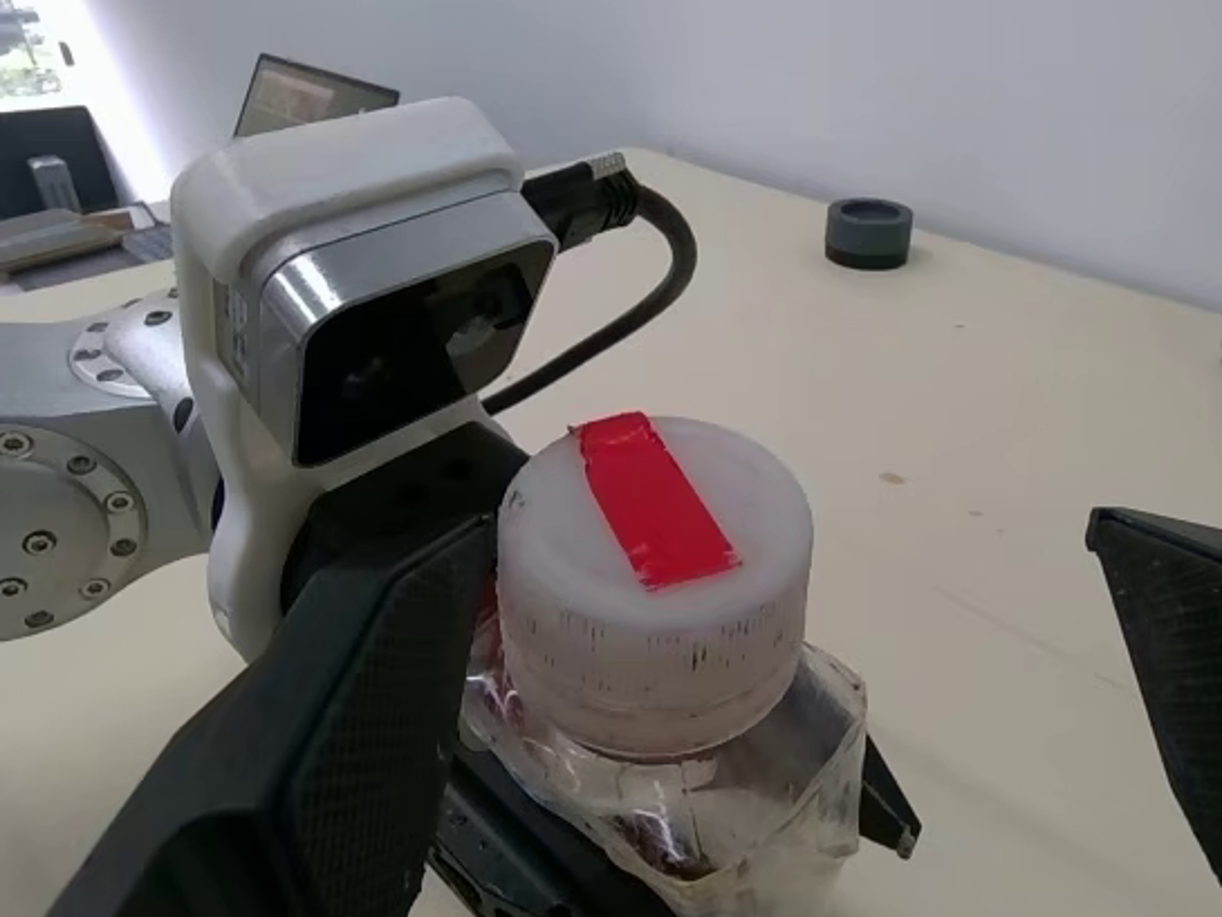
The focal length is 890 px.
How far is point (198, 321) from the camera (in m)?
0.129
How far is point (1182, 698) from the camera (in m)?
0.085
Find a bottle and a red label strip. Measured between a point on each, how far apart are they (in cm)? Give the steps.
Bottle: at (655, 698), depth ≈ 10.4 cm
Red label strip: at (676, 545), depth ≈ 10.6 cm
Gap across the image ≈ 1.8 cm
Depth gap = 10.6 - 10.4 = 0.2 cm
Distance = √(gap across the image² + depth gap²) = √(1.8² + 0.2²) = 1.8 cm
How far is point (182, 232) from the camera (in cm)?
11.8
